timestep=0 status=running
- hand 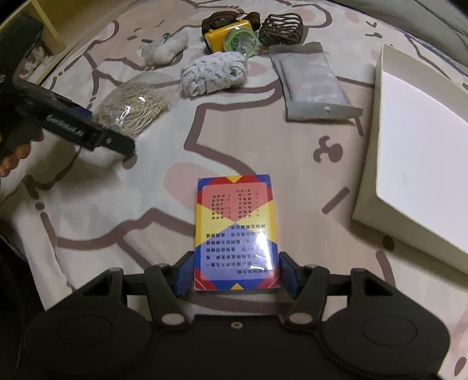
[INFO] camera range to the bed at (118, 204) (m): 0.195
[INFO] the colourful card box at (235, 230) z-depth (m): 0.143
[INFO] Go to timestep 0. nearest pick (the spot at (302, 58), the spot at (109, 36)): spot at (302, 58)
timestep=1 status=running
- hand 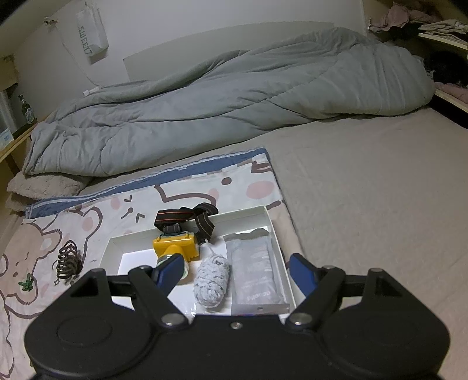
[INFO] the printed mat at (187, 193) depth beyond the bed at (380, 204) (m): 0.127
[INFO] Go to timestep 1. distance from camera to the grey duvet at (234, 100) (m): 0.653
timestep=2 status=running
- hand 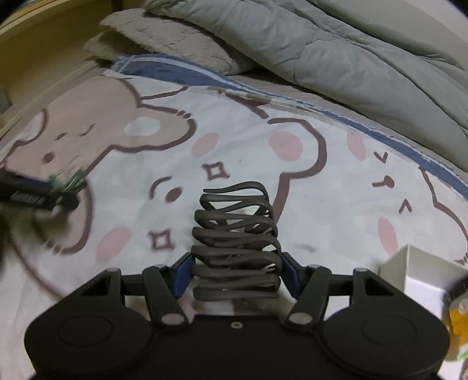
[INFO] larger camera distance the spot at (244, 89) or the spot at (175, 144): spot at (244, 89)
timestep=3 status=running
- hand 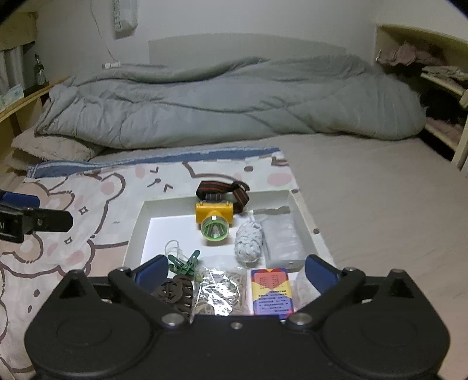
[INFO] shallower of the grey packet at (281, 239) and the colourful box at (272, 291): colourful box
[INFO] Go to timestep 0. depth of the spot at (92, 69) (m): 0.299
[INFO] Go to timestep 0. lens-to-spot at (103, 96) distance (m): 0.271
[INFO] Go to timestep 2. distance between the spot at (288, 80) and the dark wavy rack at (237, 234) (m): 0.454
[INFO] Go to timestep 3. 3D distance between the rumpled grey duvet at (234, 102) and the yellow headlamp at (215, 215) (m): 0.531
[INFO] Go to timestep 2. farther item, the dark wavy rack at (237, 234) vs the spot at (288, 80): spot at (288, 80)
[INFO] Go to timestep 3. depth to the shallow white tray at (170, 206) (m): 0.463
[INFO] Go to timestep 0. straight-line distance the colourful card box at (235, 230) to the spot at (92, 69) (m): 0.432
